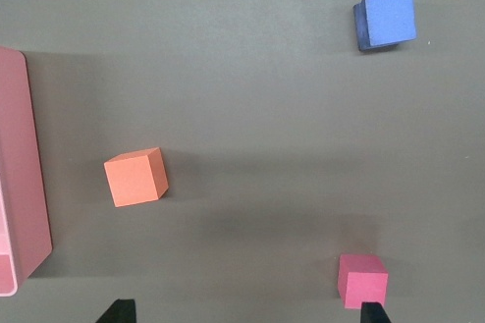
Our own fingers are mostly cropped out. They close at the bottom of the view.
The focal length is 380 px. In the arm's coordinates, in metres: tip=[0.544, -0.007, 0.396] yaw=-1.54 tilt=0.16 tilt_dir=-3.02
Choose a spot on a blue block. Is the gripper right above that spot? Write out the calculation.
Blue block: pixel (383, 17)
Where the gripper would land: (262, 141)
Gap right in the picture ≈ 0.154 m
Gap up in the picture ≈ 0.161 m
Picture right, in the arm's axes = (cos(yaw), sin(yaw)) = (cos(-1.54), sin(-1.54)) = (0.031, -1.000)
Picture up, in the arm's axes = (-sin(yaw), cos(yaw)) = (1.000, 0.031)
Move = gap right * picture right + gap up * picture up = 0.154 * (0.031, -1.000) + 0.161 * (1.000, 0.031) = (0.166, -0.149) m
Goal = tip + move = (0.544, -0.007) + (0.166, -0.149) = (0.710, -0.156) m
Length of the move = sqrt(0.166^2 + (-0.149)^2) = 0.223 m
Lined up (within 0.02 m)? 0.223 >= 0.02, so no
